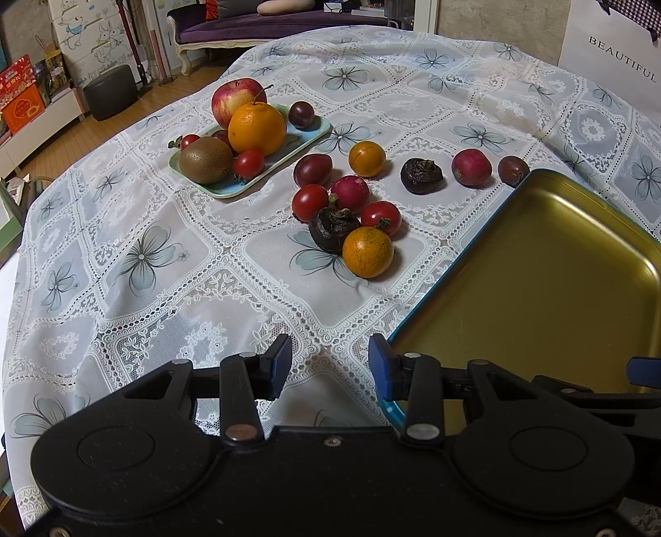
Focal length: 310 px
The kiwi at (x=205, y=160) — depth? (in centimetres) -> ~28.8 centimeters
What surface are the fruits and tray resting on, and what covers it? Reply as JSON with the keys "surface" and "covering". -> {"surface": "table", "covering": "white and grey lace-patterned tablecloth with flowers"}
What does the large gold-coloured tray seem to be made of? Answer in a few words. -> Shiny metal, by the look
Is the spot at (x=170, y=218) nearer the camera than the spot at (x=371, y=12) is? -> yep
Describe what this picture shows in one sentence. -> A black gripper reaches toward a table where assorted small fruits lie loose and on a light blue plate, next to a gold-coloured tray.
